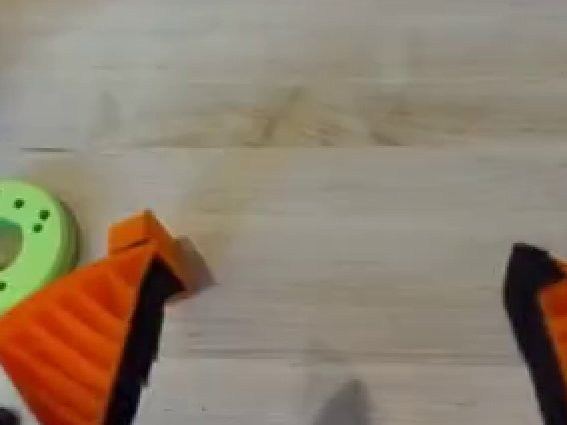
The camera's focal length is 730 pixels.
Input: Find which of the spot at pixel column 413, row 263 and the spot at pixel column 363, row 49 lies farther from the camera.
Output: It's the spot at pixel column 363, row 49.
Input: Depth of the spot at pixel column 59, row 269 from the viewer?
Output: 44.1 centimetres or so.
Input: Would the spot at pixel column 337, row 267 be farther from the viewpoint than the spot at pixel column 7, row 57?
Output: no
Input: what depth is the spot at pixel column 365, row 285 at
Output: The depth is 42.2 centimetres.
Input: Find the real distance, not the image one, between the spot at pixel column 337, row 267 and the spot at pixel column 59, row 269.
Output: Around 16.4 centimetres, point to point.
